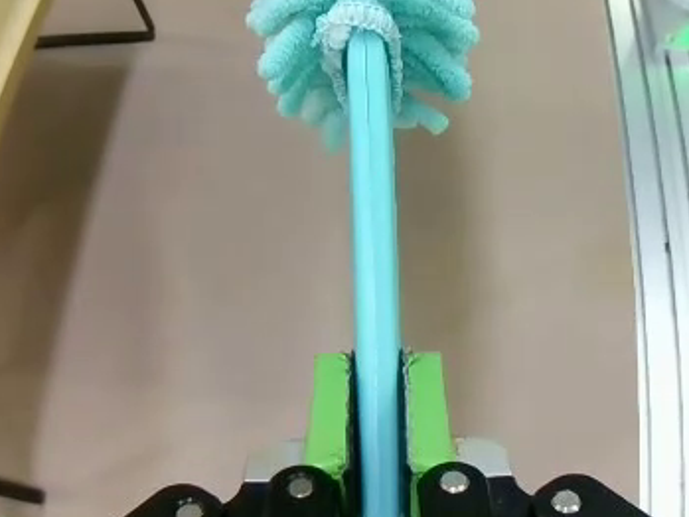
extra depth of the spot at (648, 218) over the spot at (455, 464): 517 mm
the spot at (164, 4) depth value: 620 mm
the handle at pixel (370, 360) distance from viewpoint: 141 mm
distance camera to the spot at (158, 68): 590 mm
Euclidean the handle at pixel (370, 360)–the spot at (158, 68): 513 mm
